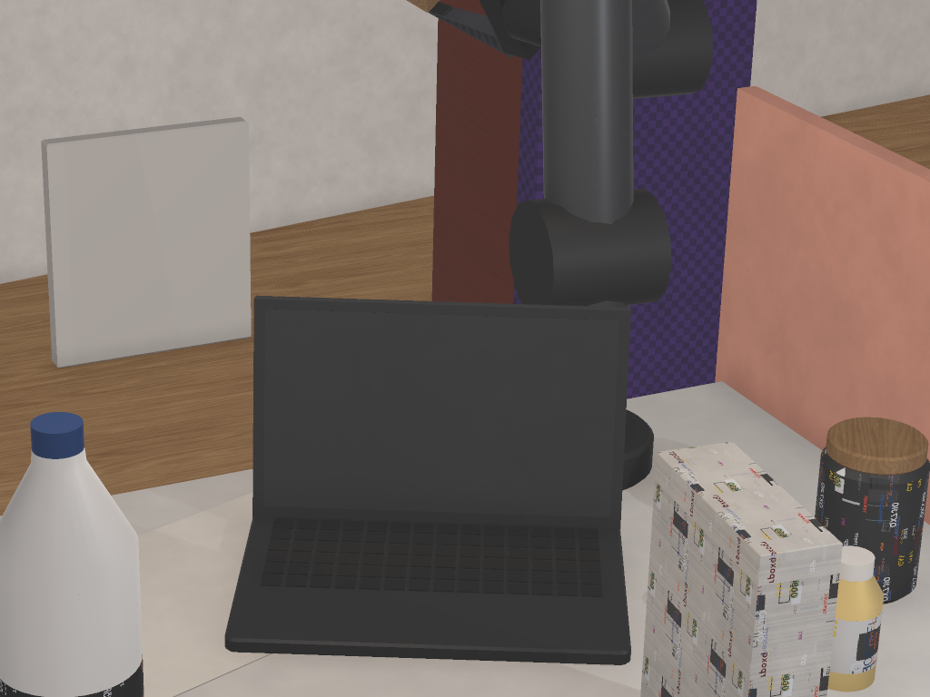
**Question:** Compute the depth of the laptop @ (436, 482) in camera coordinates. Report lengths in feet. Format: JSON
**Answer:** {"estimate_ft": 6.0}

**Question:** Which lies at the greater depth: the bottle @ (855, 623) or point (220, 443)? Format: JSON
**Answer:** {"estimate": "point (220, 443)"}

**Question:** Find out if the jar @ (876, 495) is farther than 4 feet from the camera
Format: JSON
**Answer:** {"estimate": true}

